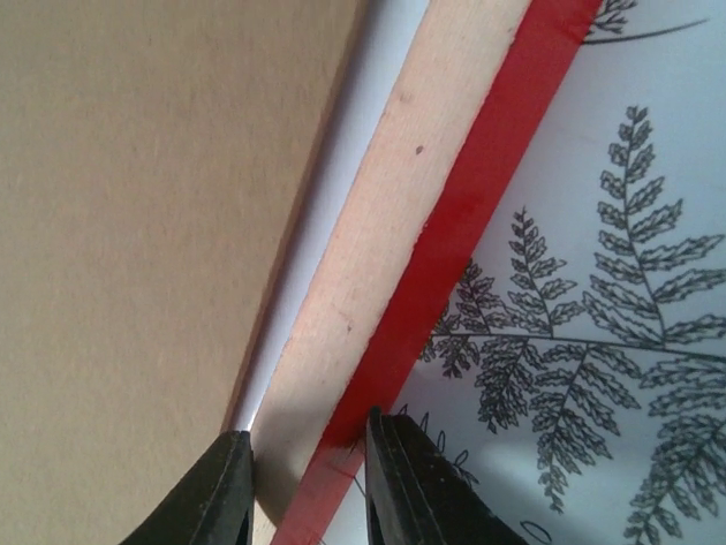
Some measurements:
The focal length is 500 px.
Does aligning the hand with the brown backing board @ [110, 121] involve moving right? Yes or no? No
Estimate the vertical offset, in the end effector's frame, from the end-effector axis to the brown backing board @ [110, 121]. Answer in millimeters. Shift 52 millimeters up.
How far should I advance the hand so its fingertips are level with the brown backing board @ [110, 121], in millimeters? Close to 76 millimeters.
